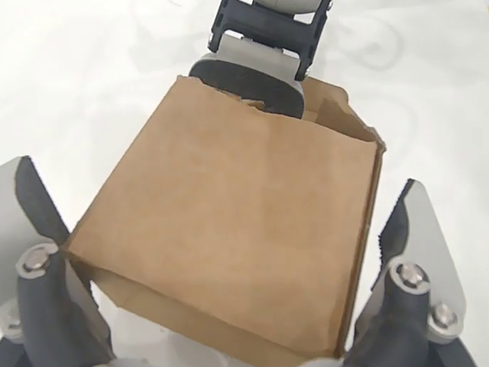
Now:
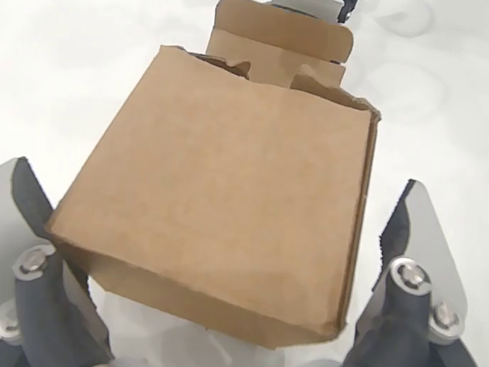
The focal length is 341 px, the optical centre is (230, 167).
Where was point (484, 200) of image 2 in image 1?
[483, 221]
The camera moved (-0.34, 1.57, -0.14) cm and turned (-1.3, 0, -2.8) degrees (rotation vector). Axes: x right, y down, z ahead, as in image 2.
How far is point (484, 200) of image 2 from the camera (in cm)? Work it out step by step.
Same point in image 1: (483, 221)
Lens distortion: too large to triangulate
Estimated depth ≈ 20.0 cm
